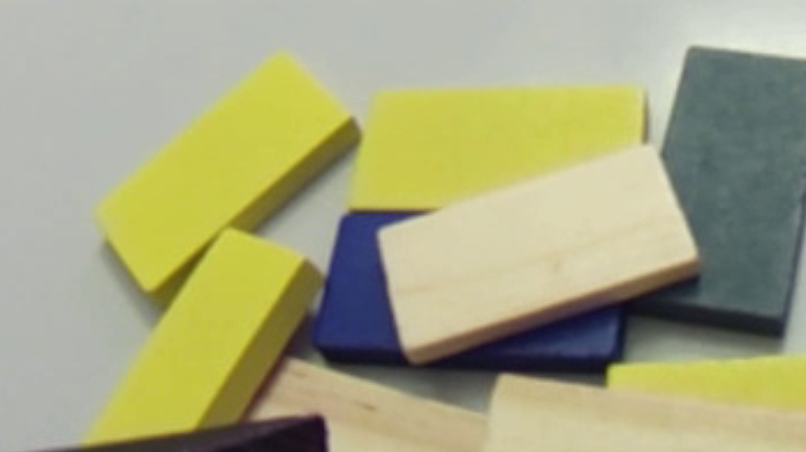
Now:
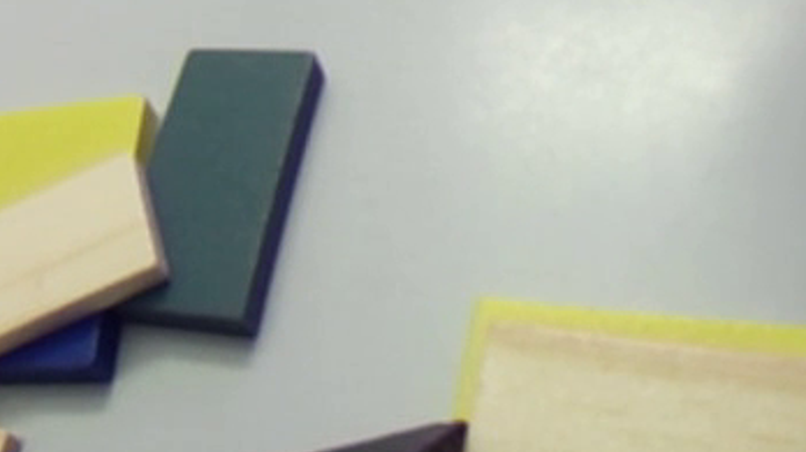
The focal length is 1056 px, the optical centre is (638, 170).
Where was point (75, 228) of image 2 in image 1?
[595, 215]
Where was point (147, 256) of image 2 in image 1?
[685, 249]
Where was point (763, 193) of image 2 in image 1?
out of view
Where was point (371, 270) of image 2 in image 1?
out of view
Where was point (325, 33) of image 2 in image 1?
out of view
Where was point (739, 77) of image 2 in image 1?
out of view
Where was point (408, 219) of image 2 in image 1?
out of view
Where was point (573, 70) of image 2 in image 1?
out of view
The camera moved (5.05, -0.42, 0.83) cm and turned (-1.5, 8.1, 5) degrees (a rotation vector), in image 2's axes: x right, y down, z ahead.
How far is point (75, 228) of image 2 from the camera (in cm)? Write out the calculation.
Same point in image 1: (595, 215)
Lens distortion: too large to triangulate
Depth ≈ 12.5 cm
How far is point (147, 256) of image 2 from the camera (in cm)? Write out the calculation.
Same point in image 1: (685, 249)
Lens distortion: too large to triangulate
Depth ≈ 12.4 cm
